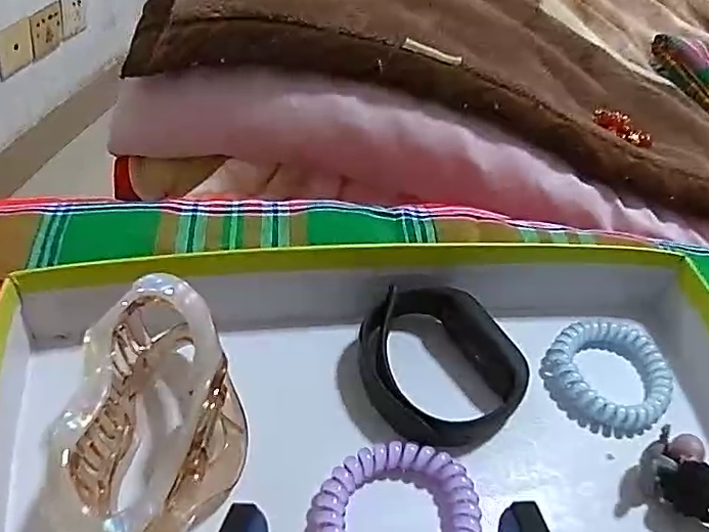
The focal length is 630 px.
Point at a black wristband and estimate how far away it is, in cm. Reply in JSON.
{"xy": [466, 320], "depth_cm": 23.3}
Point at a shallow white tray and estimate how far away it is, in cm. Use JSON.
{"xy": [289, 311], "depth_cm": 23.6}
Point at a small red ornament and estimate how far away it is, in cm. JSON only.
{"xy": [613, 122], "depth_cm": 46.2}
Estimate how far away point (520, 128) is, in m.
0.395
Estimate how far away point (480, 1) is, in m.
0.481
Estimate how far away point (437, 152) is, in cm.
38.9
